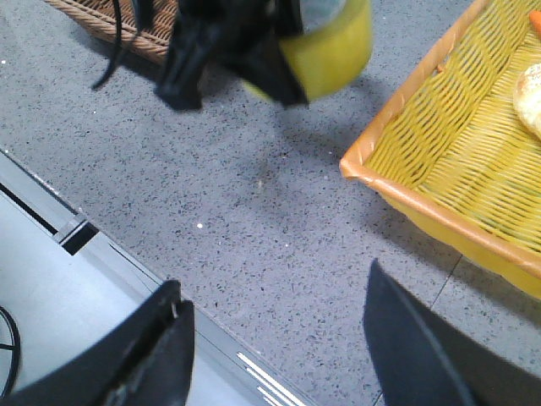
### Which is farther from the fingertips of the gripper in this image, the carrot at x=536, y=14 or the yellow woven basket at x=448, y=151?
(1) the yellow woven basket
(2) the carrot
(2) the carrot

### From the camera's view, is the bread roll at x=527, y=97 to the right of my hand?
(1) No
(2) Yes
(2) Yes

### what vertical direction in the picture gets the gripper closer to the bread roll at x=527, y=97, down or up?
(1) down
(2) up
(2) up

